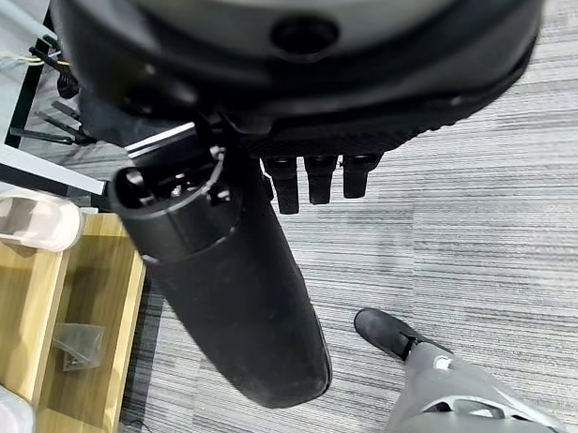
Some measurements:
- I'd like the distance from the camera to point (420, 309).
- 0.571 m.
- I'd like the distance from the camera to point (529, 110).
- 0.593 m.
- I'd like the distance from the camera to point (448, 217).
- 0.597 m.
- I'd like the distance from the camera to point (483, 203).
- 0.581 m.
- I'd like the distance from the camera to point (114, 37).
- 0.043 m.
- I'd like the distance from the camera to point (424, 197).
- 0.622 m.
